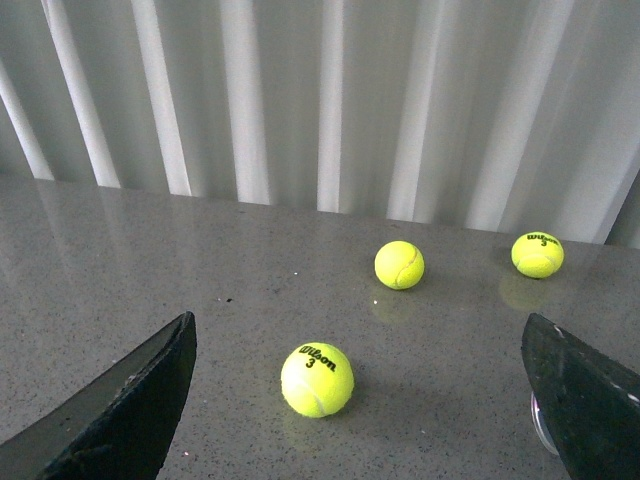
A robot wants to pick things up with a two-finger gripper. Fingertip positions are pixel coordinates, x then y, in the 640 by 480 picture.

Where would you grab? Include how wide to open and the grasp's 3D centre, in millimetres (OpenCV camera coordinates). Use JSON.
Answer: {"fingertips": [[275, 382], [358, 378]], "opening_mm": 79, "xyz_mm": [-2, 127, 377]}

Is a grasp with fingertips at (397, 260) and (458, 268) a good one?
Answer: No

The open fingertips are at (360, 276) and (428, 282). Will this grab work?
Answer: No

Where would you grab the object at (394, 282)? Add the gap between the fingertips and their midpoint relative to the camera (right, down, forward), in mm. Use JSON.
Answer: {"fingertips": [[368, 264], [430, 274]], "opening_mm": 85, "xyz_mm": [108, 32, 545]}

